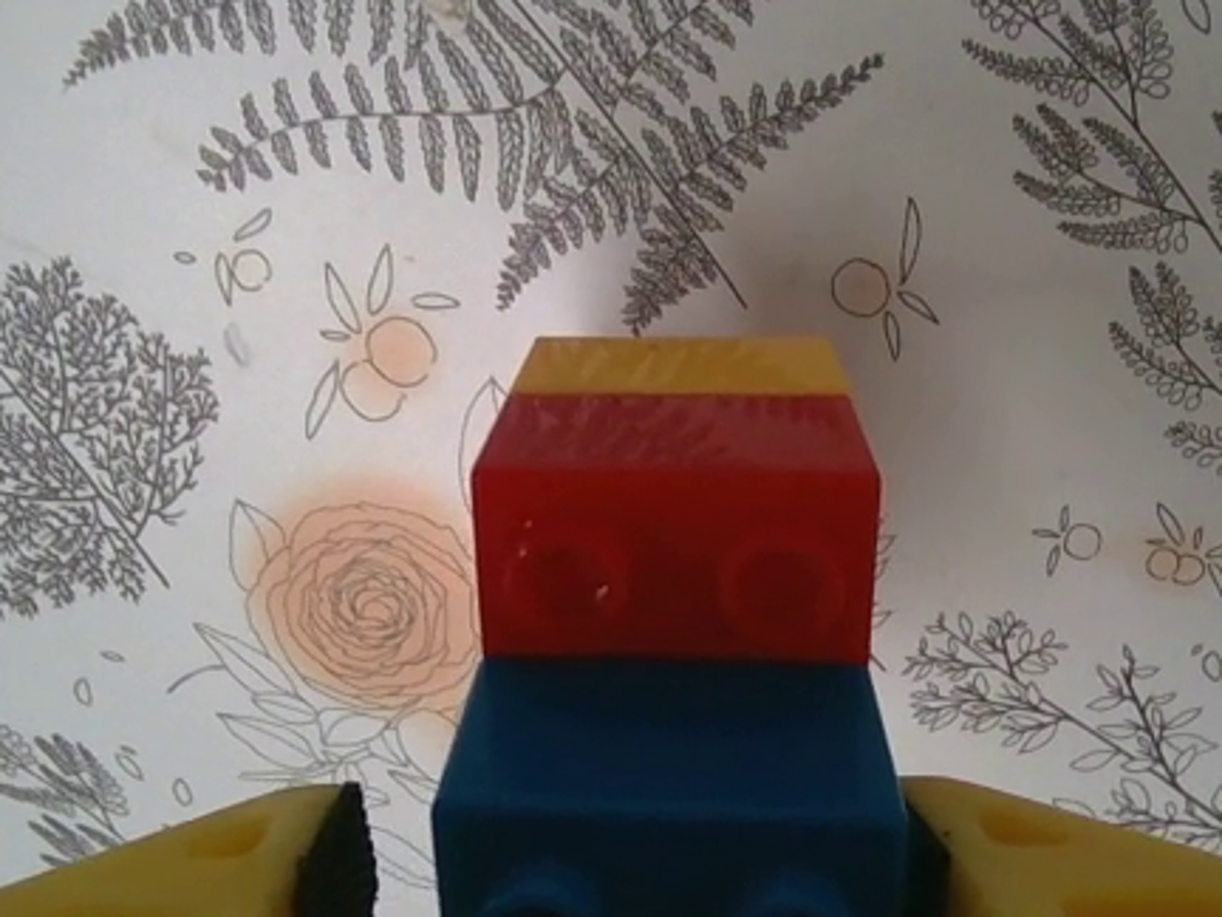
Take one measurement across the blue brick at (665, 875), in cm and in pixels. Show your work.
Actual size ≈ 3.2 cm
Edge pixels: (439, 875), (900, 875)
Size in the image = 900 − 439 = 461 px
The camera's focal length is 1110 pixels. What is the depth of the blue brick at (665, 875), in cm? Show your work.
Depth = focal length × actual size / size in the image = 1110 × 3.2 / 461 = 7.7 cm
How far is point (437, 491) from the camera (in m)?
0.17
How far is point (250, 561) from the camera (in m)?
0.18
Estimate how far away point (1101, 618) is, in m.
0.17
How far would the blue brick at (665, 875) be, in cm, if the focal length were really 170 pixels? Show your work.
Depth = focal length × actual size / size in the image = 170 × 3.2 / 461 = 1.2 cm
